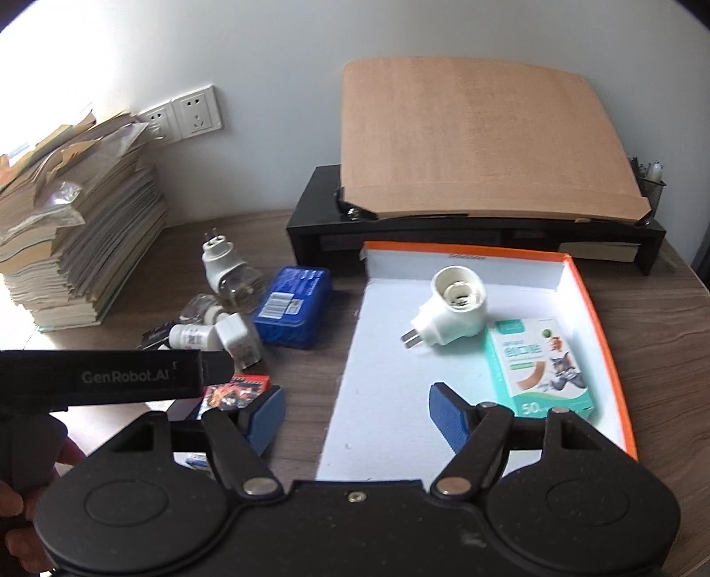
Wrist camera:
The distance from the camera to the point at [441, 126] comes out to 13.6 inches.
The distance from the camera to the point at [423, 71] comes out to 14.4 inches.
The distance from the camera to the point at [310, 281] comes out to 13.7 inches.
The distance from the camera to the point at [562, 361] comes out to 9.2 inches.
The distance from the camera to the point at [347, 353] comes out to 12.4 inches.
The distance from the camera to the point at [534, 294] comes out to 13.1 inches.
